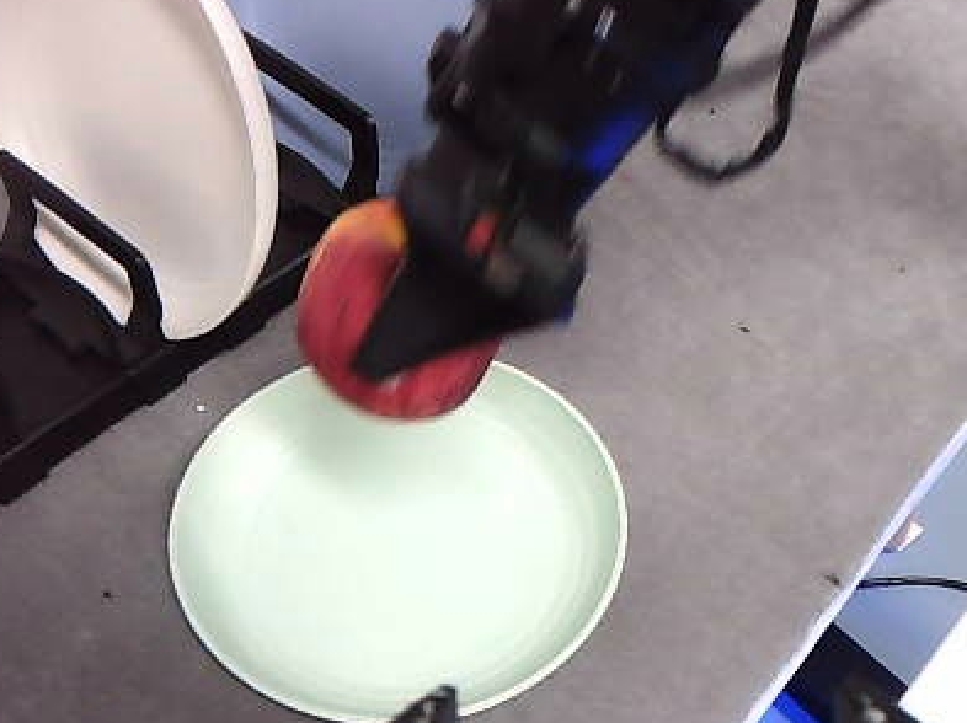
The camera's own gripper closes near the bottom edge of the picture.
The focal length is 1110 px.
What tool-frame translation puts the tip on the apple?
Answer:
0.094 m left / 0.019 m up / 0.257 m forward
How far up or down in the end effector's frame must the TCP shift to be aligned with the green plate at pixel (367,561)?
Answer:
0.134 m down
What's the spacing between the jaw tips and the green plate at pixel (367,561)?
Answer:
0.397 m
